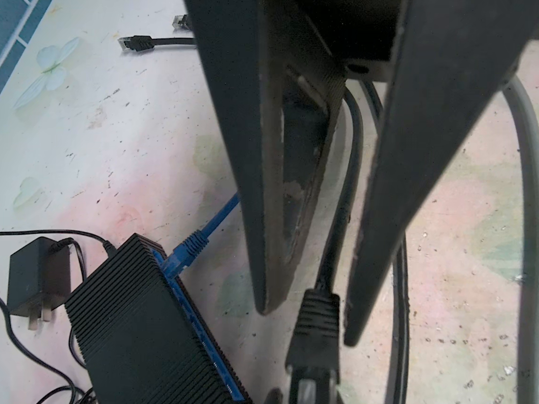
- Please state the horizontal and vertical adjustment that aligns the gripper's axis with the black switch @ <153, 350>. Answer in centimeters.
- 8.5 cm to the left / 6.1 cm down
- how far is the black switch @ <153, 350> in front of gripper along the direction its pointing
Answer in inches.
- about 2.9 in
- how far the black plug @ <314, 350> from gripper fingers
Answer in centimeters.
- about 2.7 cm
